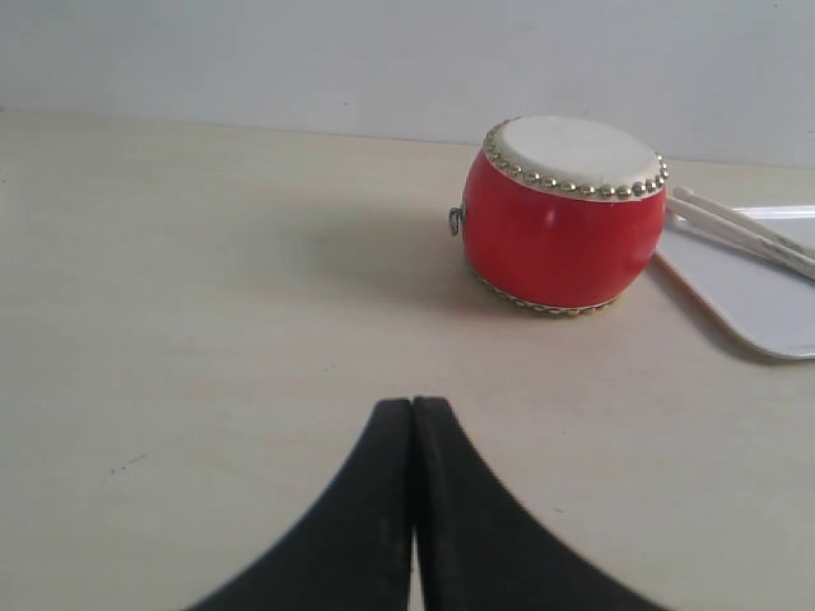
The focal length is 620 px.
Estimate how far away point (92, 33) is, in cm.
60.2
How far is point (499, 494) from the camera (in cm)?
8.3
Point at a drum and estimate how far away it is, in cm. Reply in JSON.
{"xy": [558, 217], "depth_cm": 38.3}
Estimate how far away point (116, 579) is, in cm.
26.5
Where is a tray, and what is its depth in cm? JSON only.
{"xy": [765, 302], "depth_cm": 47.2}
